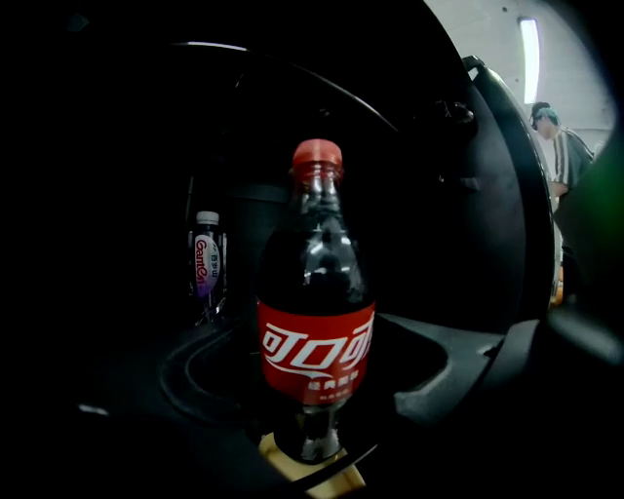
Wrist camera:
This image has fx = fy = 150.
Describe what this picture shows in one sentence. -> A dark bottle with a red cap and a red label with white Chinese writing stands in a dark space, with a smaller clear bottle behind it and a person in the bright area at the upper right.
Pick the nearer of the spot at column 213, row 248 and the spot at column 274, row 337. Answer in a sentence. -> Of the two, the spot at column 213, row 248 and the spot at column 274, row 337, the one nearest the camera is the spot at column 274, row 337.
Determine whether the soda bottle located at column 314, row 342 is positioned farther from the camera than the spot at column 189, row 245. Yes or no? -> no
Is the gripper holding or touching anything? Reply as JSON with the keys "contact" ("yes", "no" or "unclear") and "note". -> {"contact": "unclear", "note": "The image is too dark around the gripper to tell whether it touches anything."}
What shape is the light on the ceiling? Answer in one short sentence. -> It is a long, thin strip.
